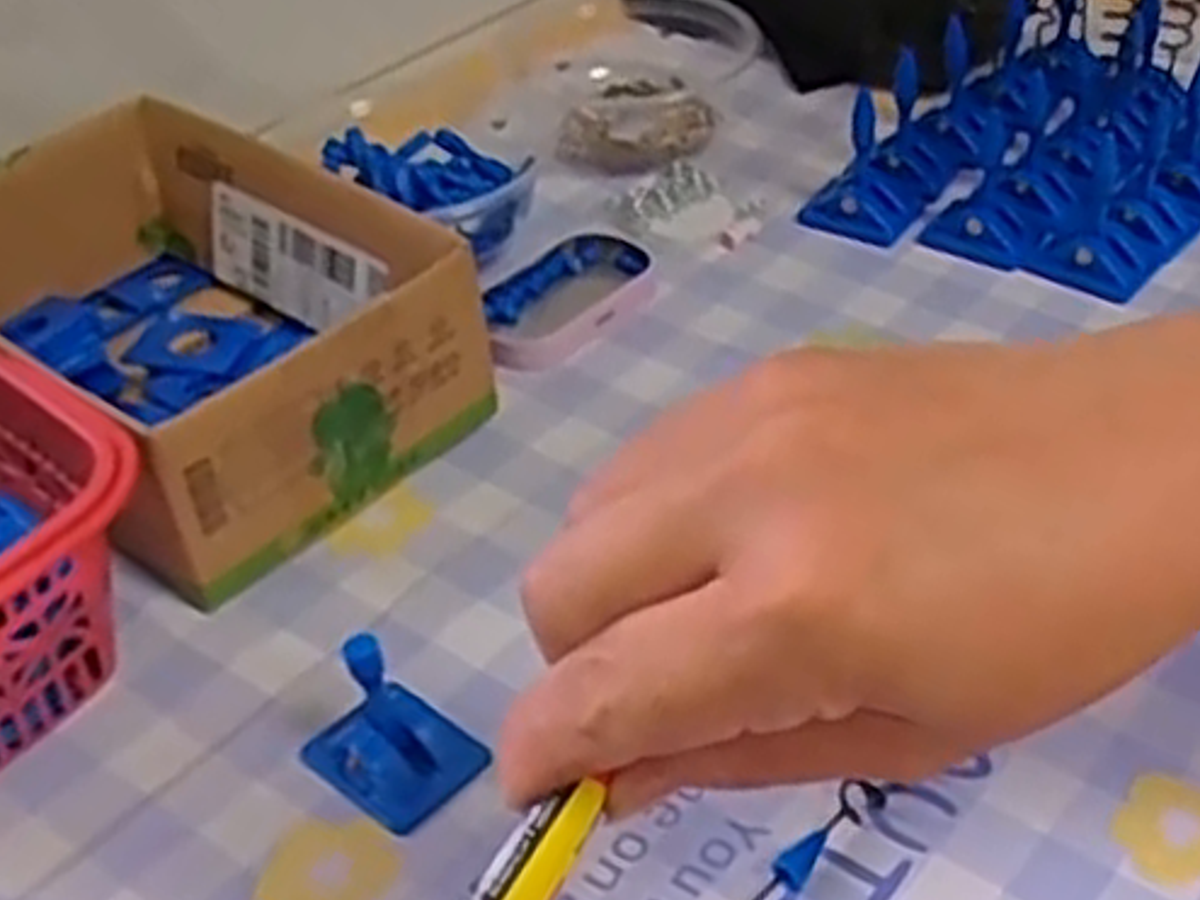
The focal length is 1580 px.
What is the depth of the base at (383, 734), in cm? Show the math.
Edge pixels: (340, 648), (474, 781)
True size ≈ 5.1 cm
Size in pixels = sqrt((474 - 340)^2 + (781 - 648)^2) = 189 px
Depth = focal length * true size / size in pixels = 1580 * 5.1 / 189 = 42.6 cm
